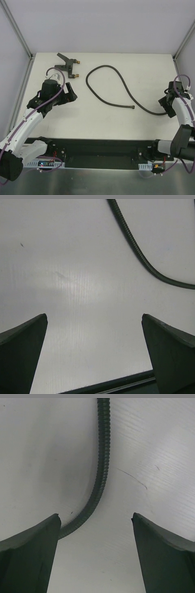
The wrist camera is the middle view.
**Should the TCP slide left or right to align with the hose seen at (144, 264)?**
Looks like right.

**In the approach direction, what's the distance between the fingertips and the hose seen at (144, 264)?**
19.5 centimeters ahead.

